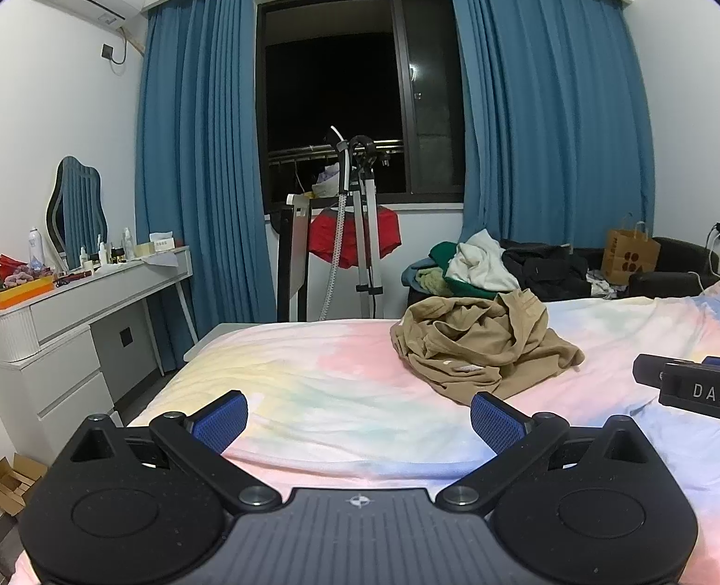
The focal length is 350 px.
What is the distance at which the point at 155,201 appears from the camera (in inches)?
66.81

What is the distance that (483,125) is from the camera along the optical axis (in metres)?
1.504

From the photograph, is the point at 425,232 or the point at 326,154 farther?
the point at 326,154

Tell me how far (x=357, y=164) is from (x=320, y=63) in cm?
112.2

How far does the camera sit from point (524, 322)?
0.500 metres

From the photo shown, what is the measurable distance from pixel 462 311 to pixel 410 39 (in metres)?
1.851

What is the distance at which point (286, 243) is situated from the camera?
1.046m

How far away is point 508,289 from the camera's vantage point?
48.50 inches

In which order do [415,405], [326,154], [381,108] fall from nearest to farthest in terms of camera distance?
1. [415,405]
2. [381,108]
3. [326,154]

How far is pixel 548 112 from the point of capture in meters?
1.498

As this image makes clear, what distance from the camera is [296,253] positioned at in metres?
1.158

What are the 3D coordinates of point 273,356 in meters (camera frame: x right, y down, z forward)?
(-0.142, 0.104, 0.553)

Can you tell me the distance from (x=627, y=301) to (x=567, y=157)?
1.213 m

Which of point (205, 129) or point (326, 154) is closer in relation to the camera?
point (205, 129)

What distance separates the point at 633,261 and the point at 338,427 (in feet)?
5.959

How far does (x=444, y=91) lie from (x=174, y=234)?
5.611 feet

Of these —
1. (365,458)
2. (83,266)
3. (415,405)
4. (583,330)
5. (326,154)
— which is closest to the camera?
(365,458)

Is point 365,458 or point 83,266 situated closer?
point 365,458

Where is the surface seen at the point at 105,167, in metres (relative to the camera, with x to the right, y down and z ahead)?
(-1.319, -0.673, 1.369)

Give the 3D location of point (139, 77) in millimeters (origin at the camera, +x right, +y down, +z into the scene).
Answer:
(-1329, -1336, 1487)

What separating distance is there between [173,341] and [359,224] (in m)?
1.320

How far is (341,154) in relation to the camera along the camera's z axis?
1207 millimetres

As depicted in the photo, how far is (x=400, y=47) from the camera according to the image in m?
1.611
